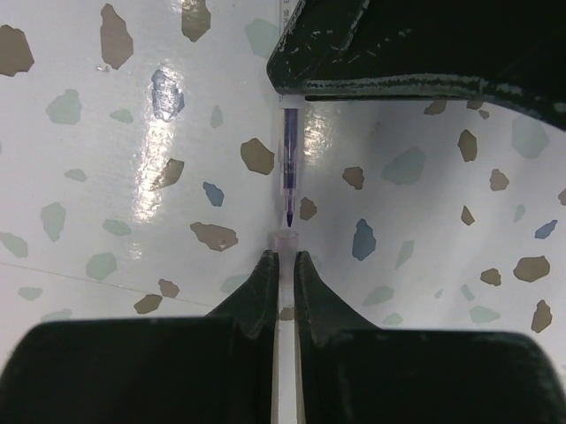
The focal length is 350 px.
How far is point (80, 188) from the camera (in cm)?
14.3
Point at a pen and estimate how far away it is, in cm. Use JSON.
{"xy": [292, 114], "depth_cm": 14.0}
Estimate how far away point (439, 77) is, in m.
0.07
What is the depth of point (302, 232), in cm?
15.6
